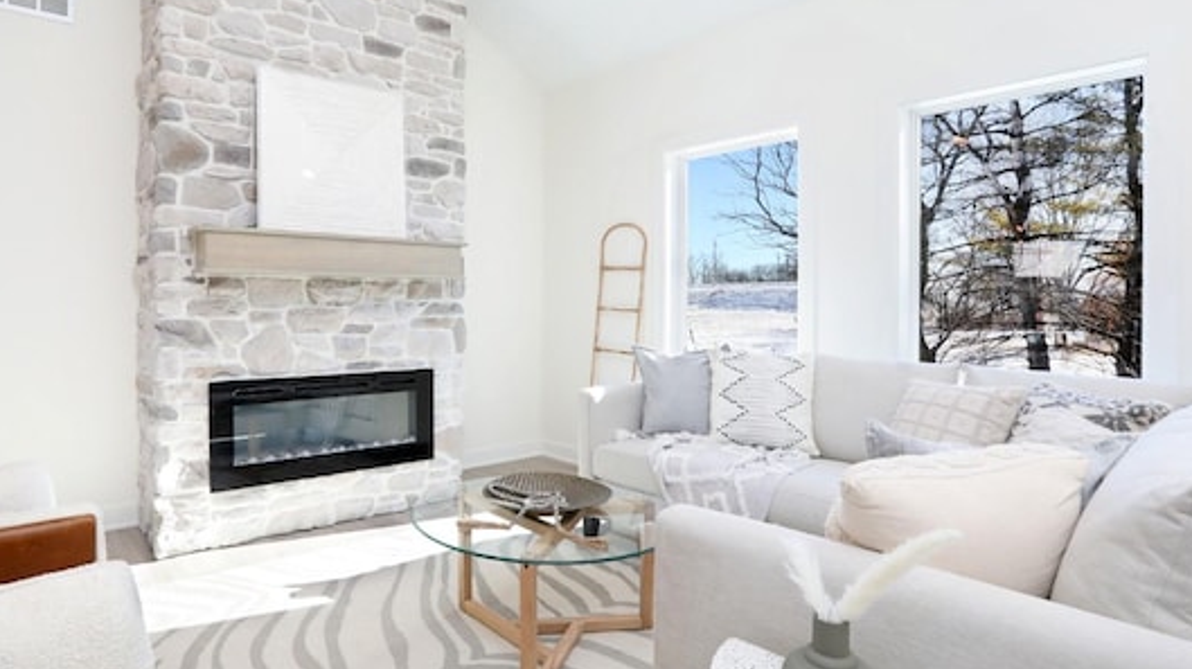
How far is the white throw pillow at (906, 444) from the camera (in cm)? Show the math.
Edges: (866, 452), (970, 446)
True size: about 29.0 cm
Apparent size = sqrt((970 - 866)^2 + (452 - 446)^2) = 104 px
Focal length: about 730 px
Depth = focal length * true size / apparent size = 730 * 29.0 / 104 = 203.6 cm
